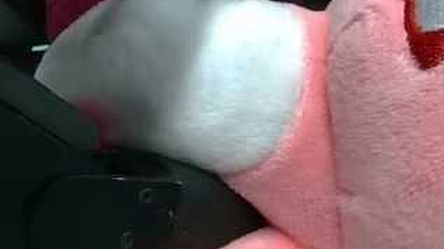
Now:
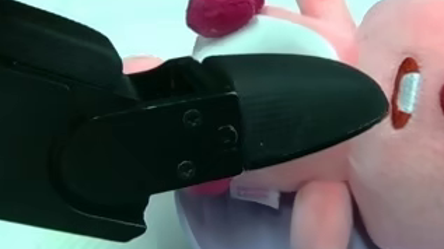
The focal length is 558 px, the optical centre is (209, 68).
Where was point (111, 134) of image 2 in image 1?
on the gripper
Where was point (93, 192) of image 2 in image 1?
on the gripper
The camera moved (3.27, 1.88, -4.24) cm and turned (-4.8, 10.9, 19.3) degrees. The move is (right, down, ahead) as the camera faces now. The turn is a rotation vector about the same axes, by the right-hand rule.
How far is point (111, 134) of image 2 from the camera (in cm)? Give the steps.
Same point in image 1: it moves with the camera, so can't triangulate
Depth by eye ~ 9.7 cm
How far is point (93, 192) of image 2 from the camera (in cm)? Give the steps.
Same point in image 1: it moves with the camera, so can't triangulate
Depth by eye ~ 9.7 cm
